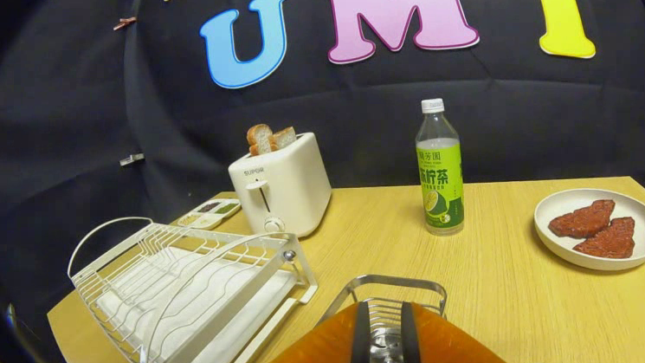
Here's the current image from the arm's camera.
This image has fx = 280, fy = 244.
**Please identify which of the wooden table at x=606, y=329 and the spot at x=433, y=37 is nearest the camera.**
the wooden table at x=606, y=329

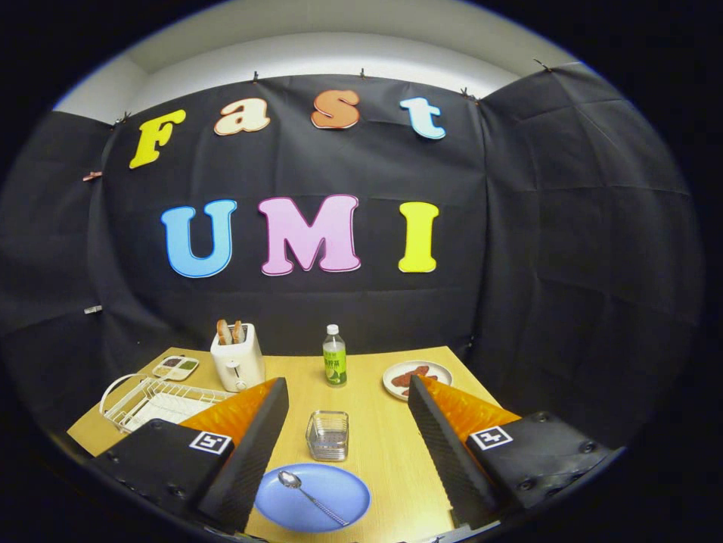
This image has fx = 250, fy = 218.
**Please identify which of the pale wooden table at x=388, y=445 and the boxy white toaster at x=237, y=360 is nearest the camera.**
the pale wooden table

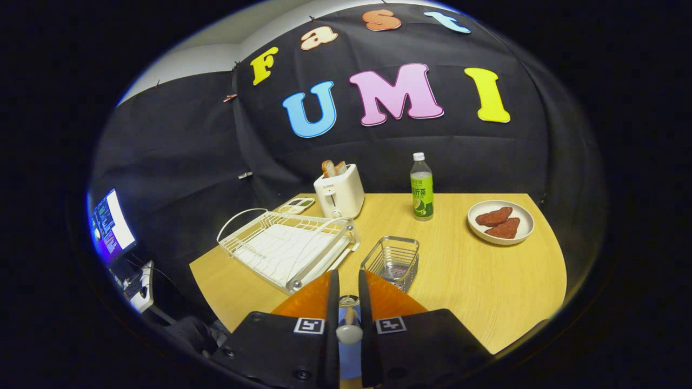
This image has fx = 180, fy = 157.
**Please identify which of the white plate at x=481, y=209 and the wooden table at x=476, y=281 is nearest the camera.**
the wooden table

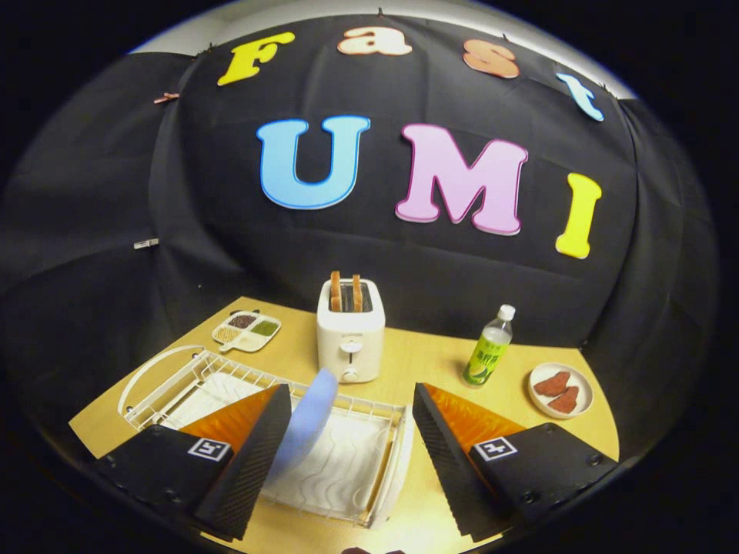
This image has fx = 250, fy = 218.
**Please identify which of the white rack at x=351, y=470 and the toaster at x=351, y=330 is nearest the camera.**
the white rack

